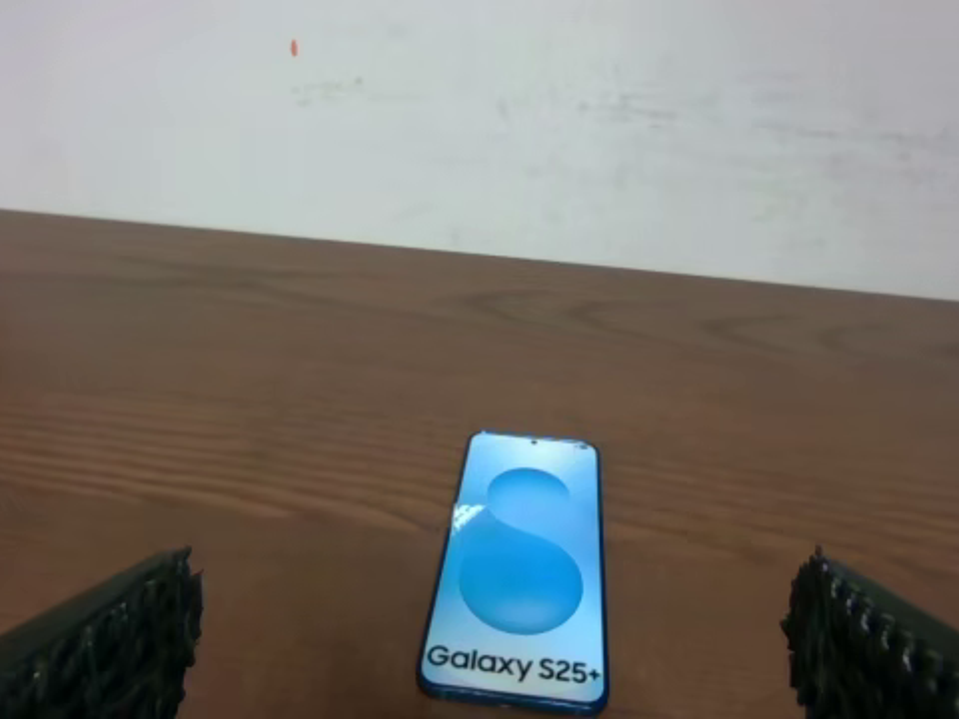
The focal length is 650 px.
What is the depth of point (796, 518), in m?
0.348
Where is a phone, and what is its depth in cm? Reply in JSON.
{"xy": [516, 630], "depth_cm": 26.7}
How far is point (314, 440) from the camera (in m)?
0.371
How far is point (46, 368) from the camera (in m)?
0.410
